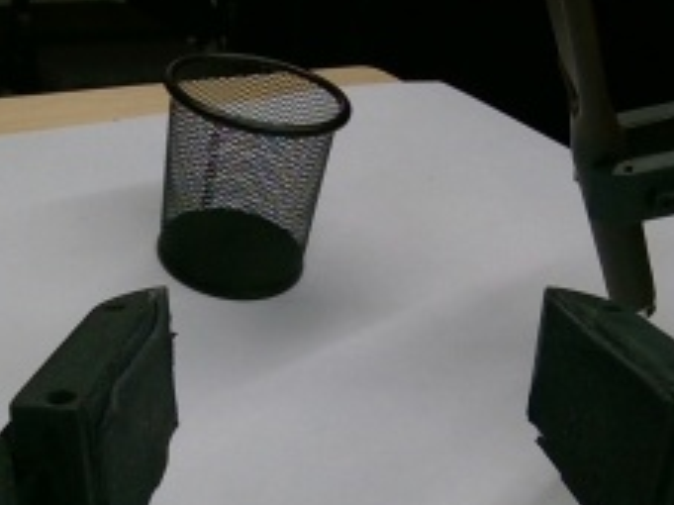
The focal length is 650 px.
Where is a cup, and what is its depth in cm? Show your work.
Location: (221, 242)
Edge pixels: (247, 299), (260, 59)
Size in the image = sqrt((260 - 247)^2 + (299 - 59)^2) = 240 px
True size: about 12.7 cm
Distance from the camera = focal length * true size / size in the image = 650 * 12.7 / 240 = 34.4 cm
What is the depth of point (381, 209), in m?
0.45
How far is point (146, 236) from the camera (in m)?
0.37
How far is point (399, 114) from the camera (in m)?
0.60
